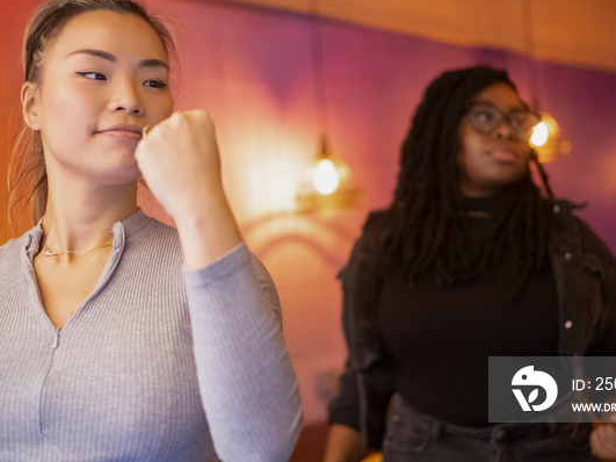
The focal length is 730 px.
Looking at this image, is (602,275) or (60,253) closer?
(60,253)

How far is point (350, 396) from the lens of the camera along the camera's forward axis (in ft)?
6.83

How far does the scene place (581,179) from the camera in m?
4.82

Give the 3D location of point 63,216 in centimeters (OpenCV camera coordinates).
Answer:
(-39, -2, 116)

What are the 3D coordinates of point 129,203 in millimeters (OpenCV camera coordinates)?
(-286, -44, 1162)

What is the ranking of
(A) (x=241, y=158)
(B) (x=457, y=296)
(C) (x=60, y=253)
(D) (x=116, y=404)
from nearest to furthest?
(D) (x=116, y=404) < (C) (x=60, y=253) < (B) (x=457, y=296) < (A) (x=241, y=158)

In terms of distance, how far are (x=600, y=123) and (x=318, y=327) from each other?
2480 mm

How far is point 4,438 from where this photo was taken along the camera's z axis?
0.98 metres

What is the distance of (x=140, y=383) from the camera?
3.11ft

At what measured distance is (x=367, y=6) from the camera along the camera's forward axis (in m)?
4.35

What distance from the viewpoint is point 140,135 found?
1064 mm

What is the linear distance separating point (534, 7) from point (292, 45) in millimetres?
1850

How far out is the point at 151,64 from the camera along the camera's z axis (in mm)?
1100

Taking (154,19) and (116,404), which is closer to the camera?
(116,404)

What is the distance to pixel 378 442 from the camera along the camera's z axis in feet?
6.85

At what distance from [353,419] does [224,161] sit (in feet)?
6.87

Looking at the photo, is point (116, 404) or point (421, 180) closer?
point (116, 404)

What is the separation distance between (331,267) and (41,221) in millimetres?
2983

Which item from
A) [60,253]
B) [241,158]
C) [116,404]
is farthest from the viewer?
[241,158]

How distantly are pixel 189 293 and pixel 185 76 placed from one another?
290 centimetres

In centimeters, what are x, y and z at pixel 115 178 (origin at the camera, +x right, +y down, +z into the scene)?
(-29, -8, 108)

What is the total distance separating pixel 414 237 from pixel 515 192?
0.33 metres

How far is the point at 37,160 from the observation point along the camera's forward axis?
135cm
